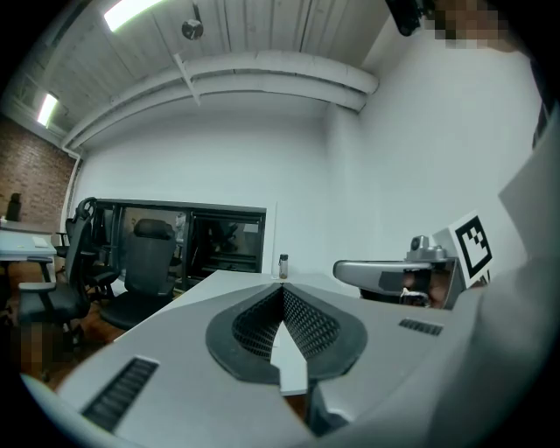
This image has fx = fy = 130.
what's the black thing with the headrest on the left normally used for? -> Sitting at a desk
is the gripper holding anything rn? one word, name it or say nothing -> Nothing
What's the as-the-crow-flies distance from the spot at pixel 249,199 to the bottle located at 283,265? A rough figure will do. -> 0.7 metres
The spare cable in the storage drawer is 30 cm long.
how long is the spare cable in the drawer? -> 30 cm
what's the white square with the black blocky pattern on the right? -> It's a fiducial marker, like an AprilTag or ArUco tag.
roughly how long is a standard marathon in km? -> About 42.2 km
distance camera the bottle located at 283,265
A rough figure will do. -> 1.0 metres
